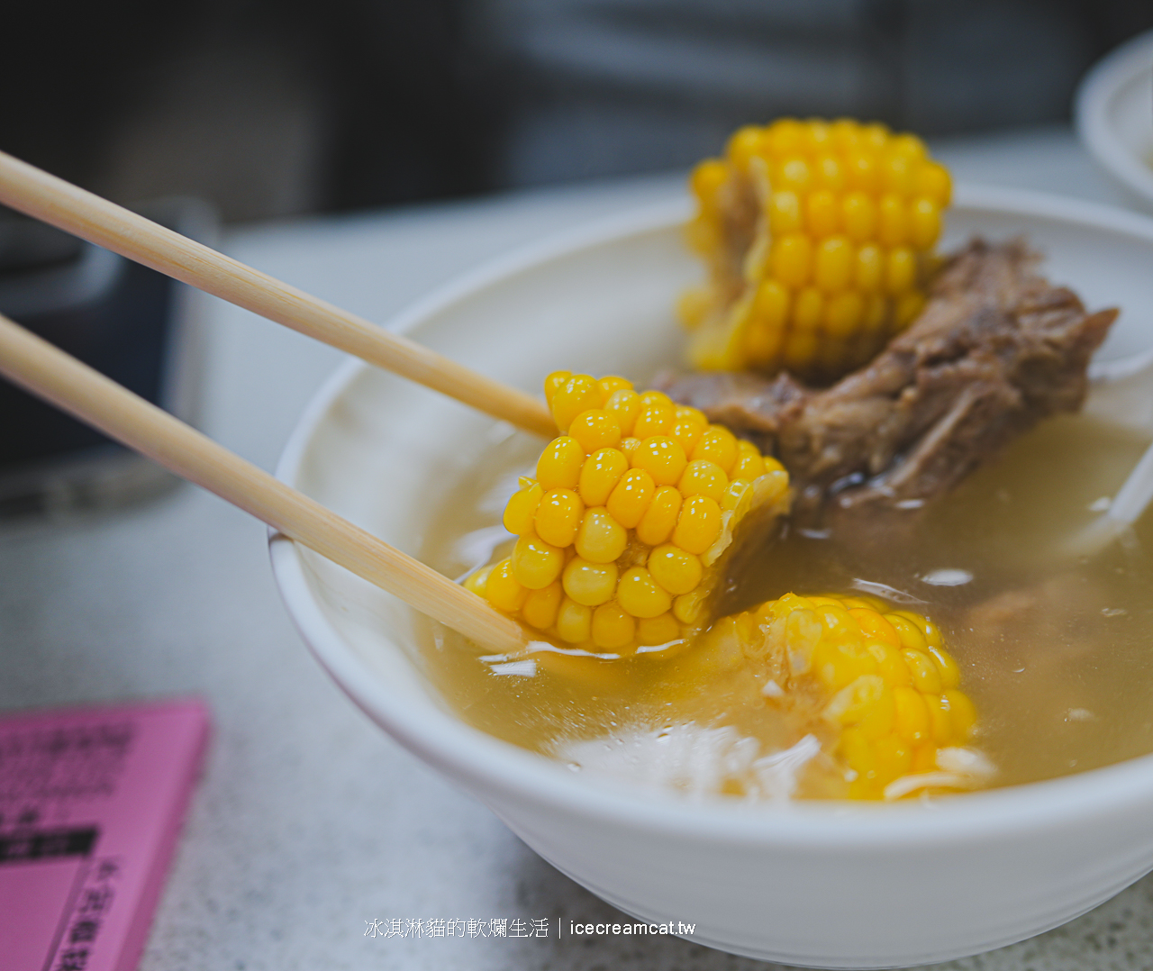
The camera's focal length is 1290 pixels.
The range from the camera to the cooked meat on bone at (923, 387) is 24.5 centimetres.
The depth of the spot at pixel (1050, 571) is 23.0 centimetres.
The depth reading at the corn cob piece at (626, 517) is 20.4 centimetres.
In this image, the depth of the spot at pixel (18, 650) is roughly 28.2 centimetres.
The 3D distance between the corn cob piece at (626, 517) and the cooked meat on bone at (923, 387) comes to 7.5 centimetres.
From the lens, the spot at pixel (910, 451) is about 25.2 centimetres away.
